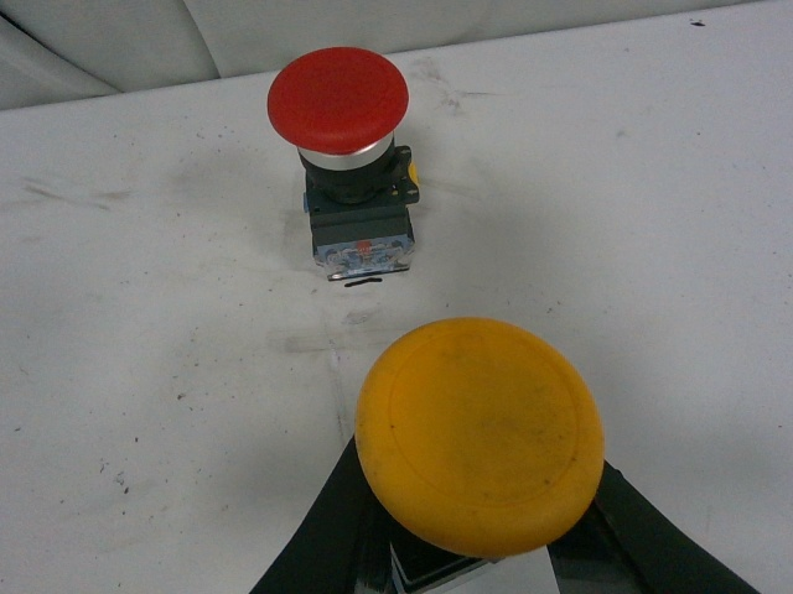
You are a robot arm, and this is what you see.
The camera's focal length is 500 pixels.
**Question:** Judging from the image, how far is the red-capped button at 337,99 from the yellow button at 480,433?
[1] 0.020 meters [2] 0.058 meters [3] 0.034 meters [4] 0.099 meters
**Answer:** 4

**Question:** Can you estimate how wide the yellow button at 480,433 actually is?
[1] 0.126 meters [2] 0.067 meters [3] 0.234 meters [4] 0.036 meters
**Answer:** 4

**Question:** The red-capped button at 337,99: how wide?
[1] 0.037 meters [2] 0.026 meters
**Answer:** 1

